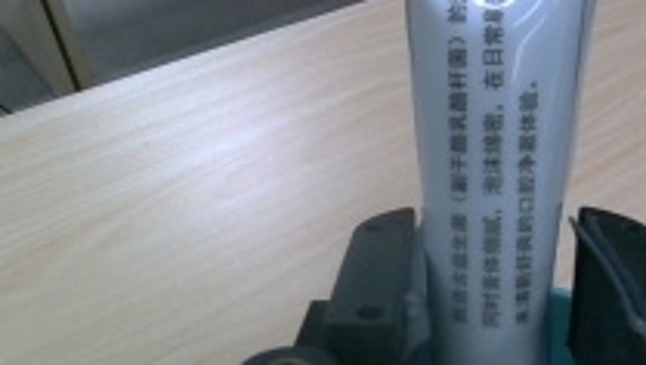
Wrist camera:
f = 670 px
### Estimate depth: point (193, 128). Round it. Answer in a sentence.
Measured from the camera, point (193, 128) is 34 cm away.

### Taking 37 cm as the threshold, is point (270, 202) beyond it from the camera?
Nope

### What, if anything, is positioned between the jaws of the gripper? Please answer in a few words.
A tube with printed Chinese text

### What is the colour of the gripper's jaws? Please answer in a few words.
Black or dark grey

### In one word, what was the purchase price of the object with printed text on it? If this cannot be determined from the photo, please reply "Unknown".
Unknown

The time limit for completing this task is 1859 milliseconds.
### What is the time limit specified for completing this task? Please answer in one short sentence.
The time limit is 1859 milliseconds.

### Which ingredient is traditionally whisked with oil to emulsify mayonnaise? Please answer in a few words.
Egg yolk

